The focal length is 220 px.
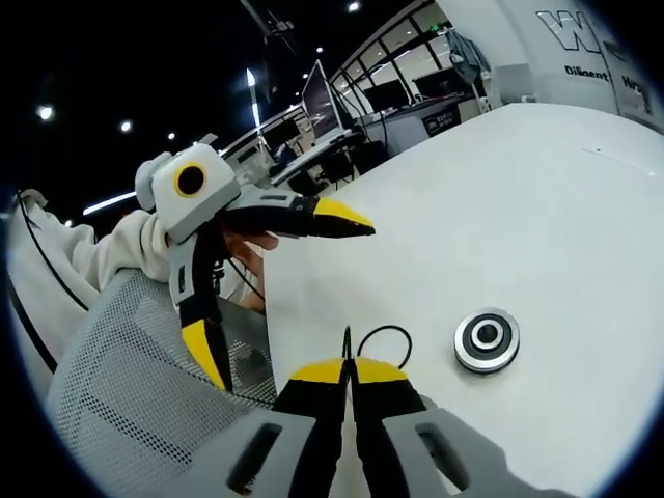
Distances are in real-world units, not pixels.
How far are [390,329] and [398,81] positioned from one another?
298.7 centimetres

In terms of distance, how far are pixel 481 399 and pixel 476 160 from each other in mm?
378

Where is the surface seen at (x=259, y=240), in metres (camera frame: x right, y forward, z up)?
(-0.082, 0.212, 0.016)

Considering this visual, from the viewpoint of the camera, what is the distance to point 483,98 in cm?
141.6

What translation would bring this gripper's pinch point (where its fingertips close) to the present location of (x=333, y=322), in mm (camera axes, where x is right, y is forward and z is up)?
(-11, 76, -1)

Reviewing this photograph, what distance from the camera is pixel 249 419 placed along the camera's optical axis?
1.95 inches

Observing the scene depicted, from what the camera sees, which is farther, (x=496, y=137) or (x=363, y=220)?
(x=496, y=137)

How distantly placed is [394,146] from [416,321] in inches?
93.70

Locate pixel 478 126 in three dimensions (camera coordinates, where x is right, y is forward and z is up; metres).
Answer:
(0.409, 0.477, 0.386)

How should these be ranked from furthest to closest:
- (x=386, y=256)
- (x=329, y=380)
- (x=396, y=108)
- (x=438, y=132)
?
(x=396, y=108) > (x=438, y=132) > (x=386, y=256) > (x=329, y=380)

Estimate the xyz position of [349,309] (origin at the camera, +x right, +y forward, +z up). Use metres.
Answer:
(0.007, 0.205, -0.051)

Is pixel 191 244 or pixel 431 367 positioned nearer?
pixel 431 367

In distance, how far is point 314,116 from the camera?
69.8 cm

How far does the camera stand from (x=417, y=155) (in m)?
0.48

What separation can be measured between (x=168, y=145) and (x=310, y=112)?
4.43 metres

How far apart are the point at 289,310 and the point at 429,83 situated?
10.943 feet

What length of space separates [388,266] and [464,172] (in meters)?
0.22

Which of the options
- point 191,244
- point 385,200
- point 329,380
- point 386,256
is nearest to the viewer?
point 329,380

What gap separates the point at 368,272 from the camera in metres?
0.23

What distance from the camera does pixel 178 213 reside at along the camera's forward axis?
137 millimetres

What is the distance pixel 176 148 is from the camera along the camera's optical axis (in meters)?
3.35

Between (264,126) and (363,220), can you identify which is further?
(264,126)

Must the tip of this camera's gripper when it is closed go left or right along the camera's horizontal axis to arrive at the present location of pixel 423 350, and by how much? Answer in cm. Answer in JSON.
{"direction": "right", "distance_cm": 5.3}

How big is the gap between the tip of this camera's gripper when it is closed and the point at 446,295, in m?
0.09

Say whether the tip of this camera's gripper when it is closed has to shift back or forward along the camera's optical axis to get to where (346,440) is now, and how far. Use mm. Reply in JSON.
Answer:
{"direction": "back", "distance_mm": 19}

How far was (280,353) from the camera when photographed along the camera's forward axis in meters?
0.20

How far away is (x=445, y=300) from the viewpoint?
0.519 ft
